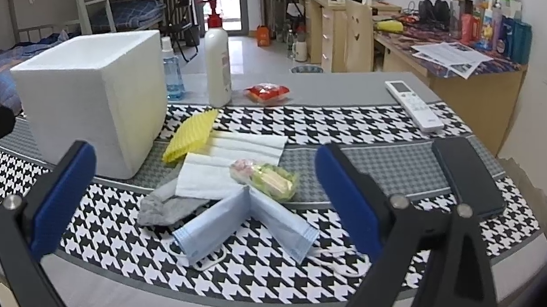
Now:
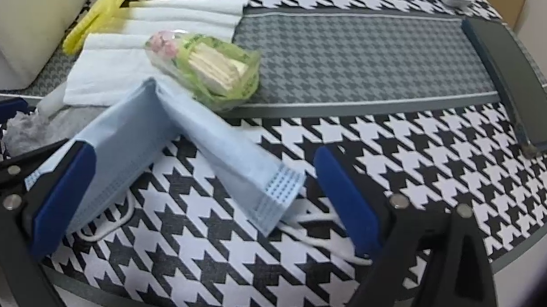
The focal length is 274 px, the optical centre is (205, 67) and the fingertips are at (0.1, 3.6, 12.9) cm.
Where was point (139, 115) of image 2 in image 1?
[237, 204]
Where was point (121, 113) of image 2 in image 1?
[232, 201]
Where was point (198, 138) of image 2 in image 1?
[273, 215]
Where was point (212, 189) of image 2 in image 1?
[270, 243]
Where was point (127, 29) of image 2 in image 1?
[212, 153]
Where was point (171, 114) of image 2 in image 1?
[256, 204]
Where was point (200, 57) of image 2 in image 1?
[267, 175]
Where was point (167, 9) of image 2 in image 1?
[235, 142]
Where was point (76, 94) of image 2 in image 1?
[184, 190]
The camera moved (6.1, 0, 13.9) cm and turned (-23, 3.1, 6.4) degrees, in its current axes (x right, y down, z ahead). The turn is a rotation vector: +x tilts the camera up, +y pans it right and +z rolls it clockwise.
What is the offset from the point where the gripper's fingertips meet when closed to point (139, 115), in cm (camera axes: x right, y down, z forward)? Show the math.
Match in image 1: (237, 204)
Lens distortion: too large to triangulate
Depth by eye ≈ 13.3 cm
Right of the camera = (x - centre x) · depth / focal length = (139 - 205) · 13.3 / 274 = -3.2 cm
Down from the camera = (y - centre y) · depth / focal length = (115 - 67) · 13.3 / 274 = 2.3 cm
From the fingertips = (right, down, depth) - fingertips = (-3.2, 2.3, 13.3) - (0.1, 3.6, 12.9) = (-3.3, -1.3, 0.4) cm
Would the fingertips close on that exact spot? maybe
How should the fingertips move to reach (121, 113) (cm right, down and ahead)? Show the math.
Match in image 1: (232, 201)
Lens distortion: too large to triangulate
Depth by eye ≈ 12.7 cm
Right of the camera = (x - centre x) · depth / focal length = (121 - 205) · 12.7 / 274 = -3.9 cm
Down from the camera = (y - centre y) · depth / focal length = (113 - 67) · 12.7 / 274 = 2.1 cm
From the fingertips = (right, down, depth) - fingertips = (-3.9, 2.1, 12.7) - (0.1, 3.6, 12.9) = (-4.0, -1.5, -0.2) cm
Would the fingertips close on that exact spot? maybe
